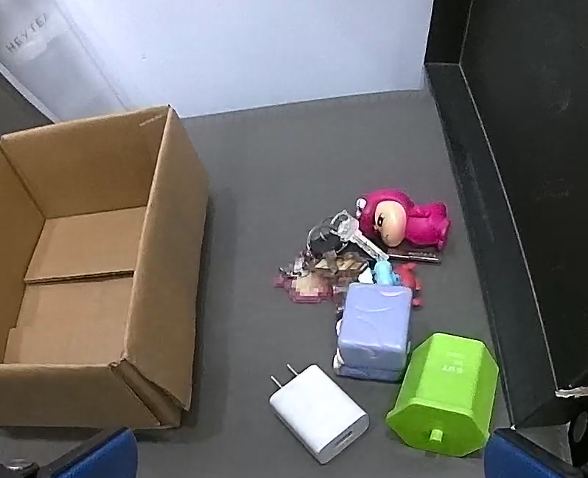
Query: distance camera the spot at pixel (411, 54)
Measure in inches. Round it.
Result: Around 19 in.
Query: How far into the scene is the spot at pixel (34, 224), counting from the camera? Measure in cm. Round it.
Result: Around 43 cm.
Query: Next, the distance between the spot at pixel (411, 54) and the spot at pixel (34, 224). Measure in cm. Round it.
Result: Around 37 cm.
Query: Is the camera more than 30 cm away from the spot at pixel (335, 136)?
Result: Yes.
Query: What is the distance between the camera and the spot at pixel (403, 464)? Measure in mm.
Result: Around 309 mm.
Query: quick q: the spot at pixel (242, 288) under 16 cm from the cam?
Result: No.
